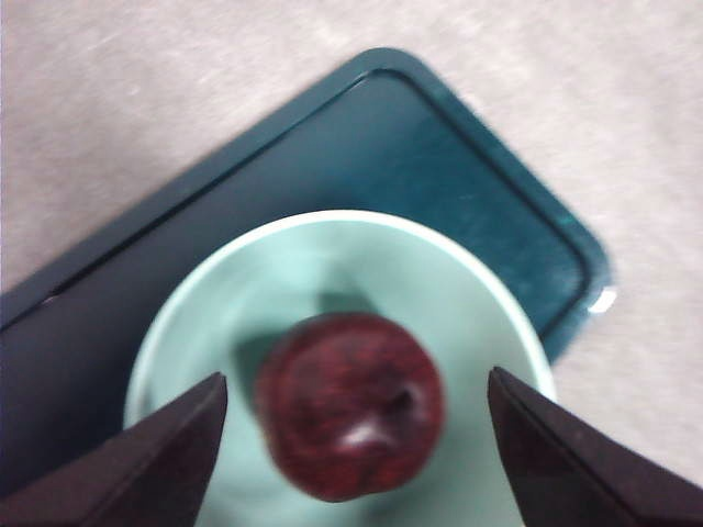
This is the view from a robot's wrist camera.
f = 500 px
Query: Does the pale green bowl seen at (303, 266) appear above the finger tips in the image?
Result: Yes.
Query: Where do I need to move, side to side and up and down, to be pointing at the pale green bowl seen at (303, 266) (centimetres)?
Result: Left: 2.2 cm, up: 0.5 cm.
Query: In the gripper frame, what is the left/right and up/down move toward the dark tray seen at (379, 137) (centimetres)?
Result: Right: 0.8 cm, up: 4.4 cm.
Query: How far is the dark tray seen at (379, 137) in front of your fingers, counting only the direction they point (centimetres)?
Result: ~13.8 cm.
